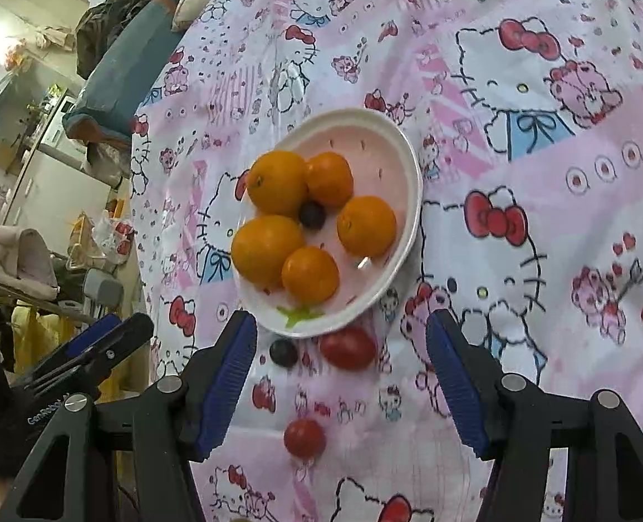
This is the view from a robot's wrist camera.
Under 66 centimetres from the camera, the spot at pixel (249, 413)?
yes
At which pixel can you see the pink cartoon-print bedsheet, and how far away, in cm? Write 'absent' for anything that's not in the picture.
(605, 204), 14.9 centimetres
How far is the spot at pixel (506, 129) from where the picture was taken in cm?
20.1
